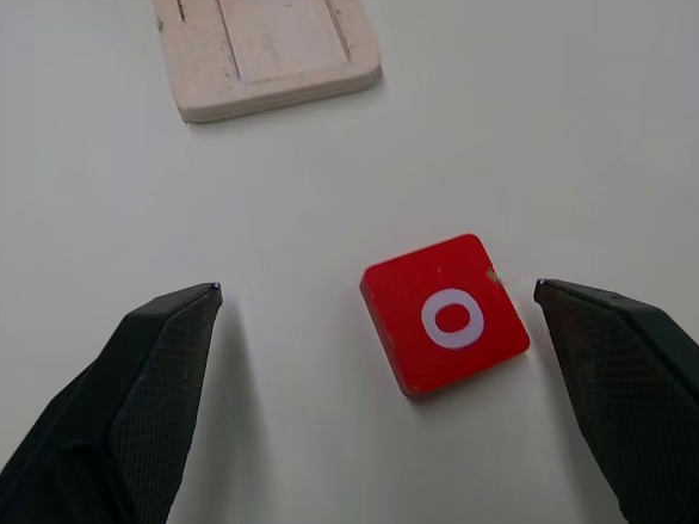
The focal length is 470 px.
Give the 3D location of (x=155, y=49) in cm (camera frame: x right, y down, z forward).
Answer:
(-6.1, -6.7, 14.6)

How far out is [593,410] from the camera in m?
0.084

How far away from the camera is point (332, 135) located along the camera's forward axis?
14.0cm

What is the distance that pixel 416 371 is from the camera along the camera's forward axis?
4.13 inches

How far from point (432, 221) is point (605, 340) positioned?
0.062 m

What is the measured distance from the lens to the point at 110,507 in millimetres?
60

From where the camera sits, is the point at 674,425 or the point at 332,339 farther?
the point at 332,339

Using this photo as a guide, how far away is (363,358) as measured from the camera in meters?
0.118

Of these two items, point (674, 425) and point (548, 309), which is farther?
point (548, 309)

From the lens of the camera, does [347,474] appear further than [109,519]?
Yes

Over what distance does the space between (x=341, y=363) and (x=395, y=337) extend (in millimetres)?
18

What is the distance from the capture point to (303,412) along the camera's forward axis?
113 mm

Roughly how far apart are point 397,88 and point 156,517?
0.426 ft

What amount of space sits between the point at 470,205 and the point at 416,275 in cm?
3.7

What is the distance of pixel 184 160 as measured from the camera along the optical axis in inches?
5.26

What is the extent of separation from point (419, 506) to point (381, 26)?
143 mm

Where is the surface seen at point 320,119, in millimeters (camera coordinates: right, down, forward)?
(-9, -43, 142)

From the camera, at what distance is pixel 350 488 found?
10.8cm

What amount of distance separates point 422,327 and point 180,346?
0.175ft

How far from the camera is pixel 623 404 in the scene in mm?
74

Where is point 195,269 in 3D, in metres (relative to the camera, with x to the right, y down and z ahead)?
(-0.040, 0.002, 0.122)
